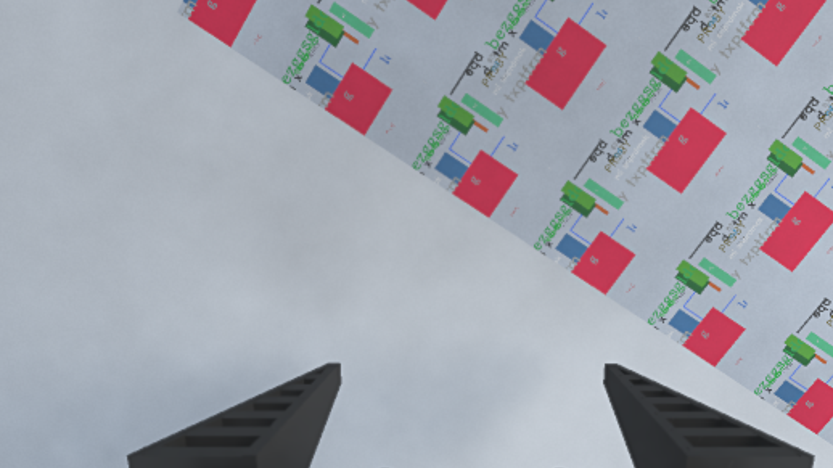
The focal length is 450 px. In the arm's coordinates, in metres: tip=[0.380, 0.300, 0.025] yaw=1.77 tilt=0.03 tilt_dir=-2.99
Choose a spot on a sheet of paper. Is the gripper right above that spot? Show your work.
Sheet of paper: at (661, 71)
Going straight down, the gripper lands at: (472, 346)
Offset right in the image ≈ 0.064 m
Offset up in the image ≈ 0.100 m
Image right, in the arm's axes = (cos(yaw), sin(yaw)) = (cos(1.77), sin(1.77)) = (-0.198, 0.980)
Image up, in the arm's axes = (-sin(yaw), cos(yaw)) = (-0.980, -0.198)
Move = offset right × image right + offset up × image up = 0.064 × (-0.198, 0.980) + 0.100 × (-0.980, -0.198) = (-0.111, 0.043) m
Target = tip + move = (0.380, 0.300) + (-0.111, 0.043) = (0.269, 0.343) m
Distance to move = √((-0.111)² + 0.043²) = 0.119 m
Lined up (within 0.02 m)? 0.119 ≥ 0.02, so no
